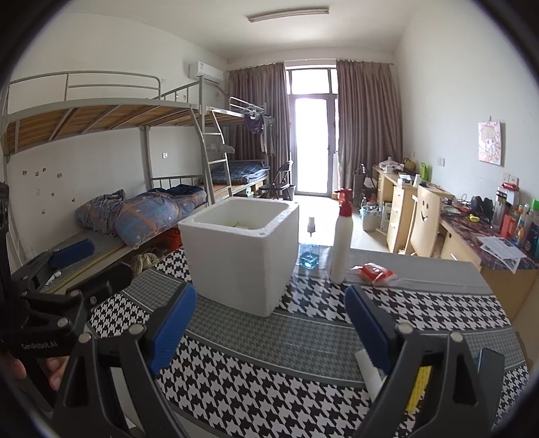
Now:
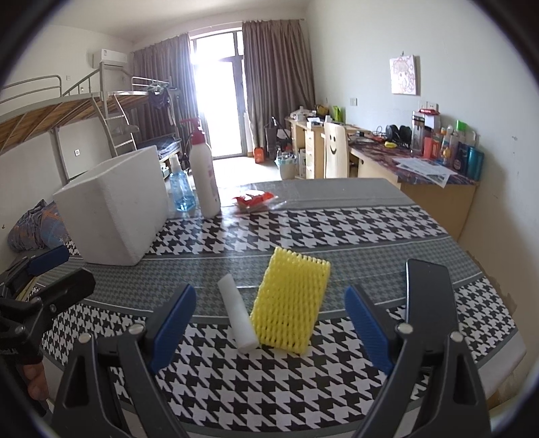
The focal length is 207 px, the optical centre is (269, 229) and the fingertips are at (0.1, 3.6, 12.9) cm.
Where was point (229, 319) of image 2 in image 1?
[366, 385]
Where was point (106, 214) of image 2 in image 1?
[259, 272]
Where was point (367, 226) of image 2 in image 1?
[458, 314]
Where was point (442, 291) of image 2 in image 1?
[497, 375]
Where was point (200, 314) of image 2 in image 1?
[339, 377]
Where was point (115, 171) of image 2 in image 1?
[275, 232]
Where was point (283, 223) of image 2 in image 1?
[400, 302]
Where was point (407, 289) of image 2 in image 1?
[478, 371]
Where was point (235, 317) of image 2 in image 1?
[372, 386]
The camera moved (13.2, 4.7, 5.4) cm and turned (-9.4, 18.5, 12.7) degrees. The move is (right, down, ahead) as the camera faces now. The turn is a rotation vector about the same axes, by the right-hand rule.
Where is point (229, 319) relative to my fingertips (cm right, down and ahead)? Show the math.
Match in image 1: (366, 385)
Lens distortion: too large to triangulate
Estimated depth ~ 19.7 cm
Right of the camera ~ -4.2 cm
Down from the camera ~ 9.3 cm
From the fingertips = (right, down, depth) - fingertips = (-4.2, 9.3, 19.7) - (0.1, 3.6, 12.9) = (-4.3, 5.7, 6.8) cm
Between the fingers? no
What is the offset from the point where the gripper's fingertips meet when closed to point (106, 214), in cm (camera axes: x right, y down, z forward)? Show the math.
Match in image 1: (259, 272)
Lens distortion: too large to triangulate
Estimated depth ~ 22.4 cm
Right of the camera ~ -23.0 cm
Down from the camera ~ -2.2 cm
From the fingertips = (right, down, depth) - fingertips = (-23.0, -2.2, 22.4) - (0.1, 3.6, 12.9) = (-23.1, -5.8, 9.5) cm
Between the fingers? no
